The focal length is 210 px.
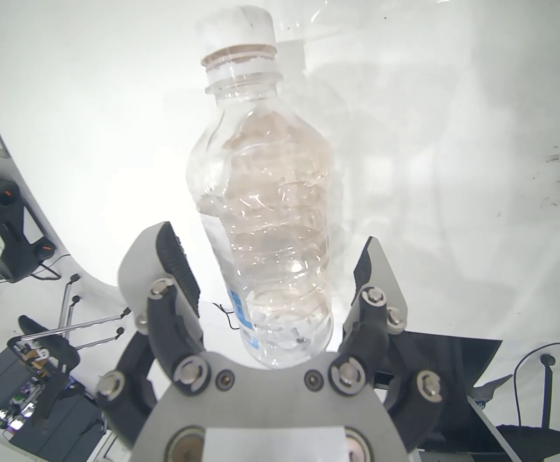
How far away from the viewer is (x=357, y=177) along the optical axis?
12.2cm

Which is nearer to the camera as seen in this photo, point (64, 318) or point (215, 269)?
point (215, 269)

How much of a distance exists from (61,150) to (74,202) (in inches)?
2.16

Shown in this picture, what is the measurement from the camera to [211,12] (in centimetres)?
9.7

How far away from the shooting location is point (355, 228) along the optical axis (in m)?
0.140

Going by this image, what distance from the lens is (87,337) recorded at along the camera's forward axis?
1984 mm

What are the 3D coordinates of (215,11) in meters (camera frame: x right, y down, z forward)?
(-0.028, -0.111, 0.096)

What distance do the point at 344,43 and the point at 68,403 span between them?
5.044m

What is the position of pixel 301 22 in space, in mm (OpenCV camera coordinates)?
(14, -99, 91)

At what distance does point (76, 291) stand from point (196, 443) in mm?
2318

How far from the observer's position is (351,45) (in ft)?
0.301

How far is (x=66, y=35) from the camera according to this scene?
11.6cm

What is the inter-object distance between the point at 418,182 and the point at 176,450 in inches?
5.91

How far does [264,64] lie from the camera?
0.239ft

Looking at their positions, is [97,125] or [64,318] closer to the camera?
[97,125]

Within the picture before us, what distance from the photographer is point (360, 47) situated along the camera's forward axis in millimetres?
91

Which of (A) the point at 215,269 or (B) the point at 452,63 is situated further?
(A) the point at 215,269
